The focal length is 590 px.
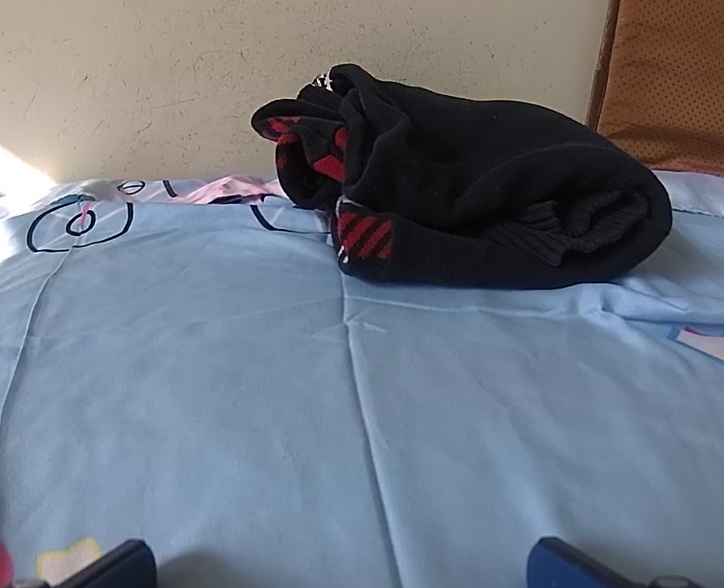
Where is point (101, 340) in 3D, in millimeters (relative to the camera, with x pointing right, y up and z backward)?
(-112, -17, -238)

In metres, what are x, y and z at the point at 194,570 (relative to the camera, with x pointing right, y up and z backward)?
(-0.044, -0.071, -0.137)

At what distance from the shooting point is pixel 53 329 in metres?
0.246

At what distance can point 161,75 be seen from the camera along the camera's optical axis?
0.428m

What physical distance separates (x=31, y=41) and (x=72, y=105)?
0.069 meters

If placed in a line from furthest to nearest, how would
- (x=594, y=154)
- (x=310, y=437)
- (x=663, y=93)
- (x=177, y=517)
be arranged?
(x=663, y=93) → (x=594, y=154) → (x=310, y=437) → (x=177, y=517)

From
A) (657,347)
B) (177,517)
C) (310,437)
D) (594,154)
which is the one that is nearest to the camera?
(177,517)

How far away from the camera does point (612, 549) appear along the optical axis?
0.144m

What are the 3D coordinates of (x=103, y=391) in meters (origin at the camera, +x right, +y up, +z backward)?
(-0.097, -0.034, -0.205)

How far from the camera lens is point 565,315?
0.849ft

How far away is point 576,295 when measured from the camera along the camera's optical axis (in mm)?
267

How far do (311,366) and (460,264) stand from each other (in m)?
0.091

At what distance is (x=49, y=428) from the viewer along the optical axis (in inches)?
7.29

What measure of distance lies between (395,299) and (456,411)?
82mm

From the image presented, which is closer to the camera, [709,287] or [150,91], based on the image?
[709,287]

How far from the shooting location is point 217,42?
422mm

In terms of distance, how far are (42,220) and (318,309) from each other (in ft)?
0.812

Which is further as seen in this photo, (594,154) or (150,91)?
(150,91)

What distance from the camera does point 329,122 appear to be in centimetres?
31.9

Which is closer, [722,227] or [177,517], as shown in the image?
[177,517]

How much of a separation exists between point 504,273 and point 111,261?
0.212m

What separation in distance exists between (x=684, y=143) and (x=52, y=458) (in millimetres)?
537

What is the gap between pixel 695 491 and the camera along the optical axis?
0.163 m
